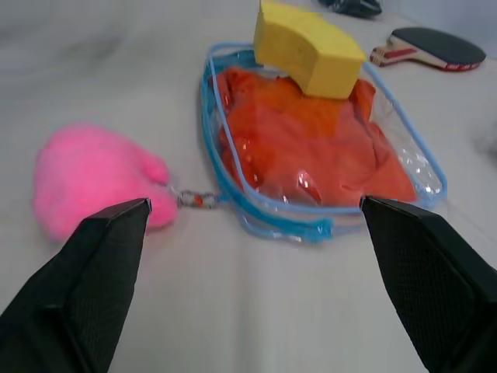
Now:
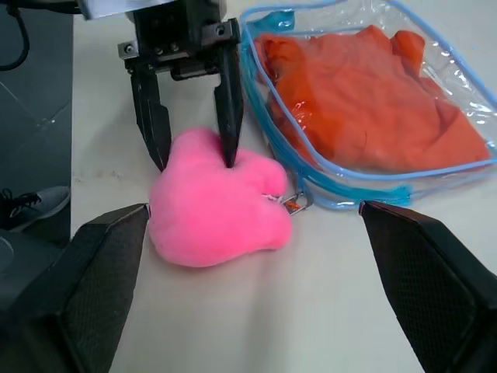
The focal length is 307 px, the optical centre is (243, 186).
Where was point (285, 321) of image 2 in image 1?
[155, 339]
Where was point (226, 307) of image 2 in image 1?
hidden
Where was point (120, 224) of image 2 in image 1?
on the gripper
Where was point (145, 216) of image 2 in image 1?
on the gripper
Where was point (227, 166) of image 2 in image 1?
moved
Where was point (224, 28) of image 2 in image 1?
moved
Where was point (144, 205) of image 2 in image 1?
on the gripper
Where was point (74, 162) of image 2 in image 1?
out of view
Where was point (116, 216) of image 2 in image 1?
on the gripper
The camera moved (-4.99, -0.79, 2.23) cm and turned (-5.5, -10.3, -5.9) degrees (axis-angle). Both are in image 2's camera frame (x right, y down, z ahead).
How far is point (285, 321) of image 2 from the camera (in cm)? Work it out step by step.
In image 1: (155, 339)
Lens distortion: small
Without the rotation = (155, 339) rotated by (5.5, 10.3, 5.9) degrees = (202, 293)
Shift in x = 202 - 285 = -83 px
Pixels from centre = 202 - 243 = -41 px
Depth = (focal length * move right - pixels from centre * move ahead) / shift = (307 * (-4.99) - (-41) * 2.23) / (-83) = (-1531.93 - (-91.43)) / (-83) = -1440.5 / (-83) = 17.4 cm
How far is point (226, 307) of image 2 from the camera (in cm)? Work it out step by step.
In image 1: hidden, so can't triangulate
Depth by eye ~ 17.5 cm
